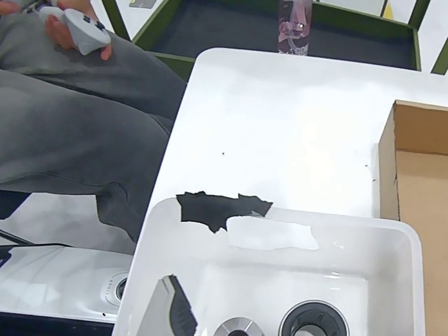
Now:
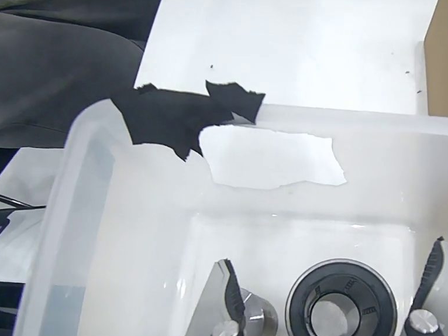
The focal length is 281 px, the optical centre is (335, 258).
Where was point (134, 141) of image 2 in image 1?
[182, 220]
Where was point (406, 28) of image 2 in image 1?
[367, 133]
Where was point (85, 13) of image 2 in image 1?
[111, 89]
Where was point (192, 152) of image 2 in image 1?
[220, 229]
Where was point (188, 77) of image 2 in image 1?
[205, 161]
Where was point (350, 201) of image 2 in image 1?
[322, 259]
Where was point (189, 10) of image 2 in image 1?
[207, 108]
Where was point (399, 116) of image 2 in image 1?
[350, 215]
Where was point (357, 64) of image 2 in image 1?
[331, 158]
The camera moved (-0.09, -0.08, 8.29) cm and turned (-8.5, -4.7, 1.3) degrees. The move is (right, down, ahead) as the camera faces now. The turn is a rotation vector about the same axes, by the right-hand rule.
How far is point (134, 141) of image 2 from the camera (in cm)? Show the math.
Match in image 1: (182, 220)
Lens distortion: too large to triangulate
Depth ≈ 13.7 cm
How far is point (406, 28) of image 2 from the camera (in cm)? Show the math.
Match in image 1: (367, 133)
Lens distortion: too large to triangulate
Depth ≈ 26.3 cm
